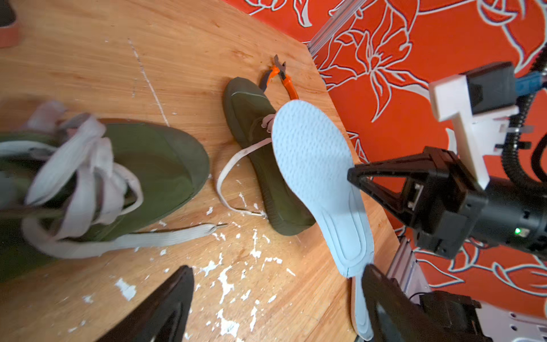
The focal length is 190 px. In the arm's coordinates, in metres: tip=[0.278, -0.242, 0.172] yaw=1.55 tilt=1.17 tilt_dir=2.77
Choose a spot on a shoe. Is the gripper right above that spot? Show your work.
Shoe: pixel (248, 107)
Spot straight below the gripper: (180, 286)
Gap right in the image ≈ 0.026 m
Gap up in the image ≈ 0.224 m
Image right, in the arm's axes = (cos(yaw), sin(yaw)) = (cos(1.55), sin(1.55)) = (0.021, 1.000)
Image up, in the arm's axes = (-sin(yaw), cos(yaw)) = (-1.000, 0.021)
Move = gap right × image right + gap up × image up = 0.026 × (0.021, 1.000) + 0.224 × (-1.000, 0.021) = (-0.223, 0.031) m
Goal = tip + move = (0.278, -0.242) + (-0.223, 0.031) = (0.055, -0.211) m
Distance to move = √((-0.223)² + 0.031²) = 0.225 m
Lined up (within 0.02 m)? 0.225 ≥ 0.02, so no
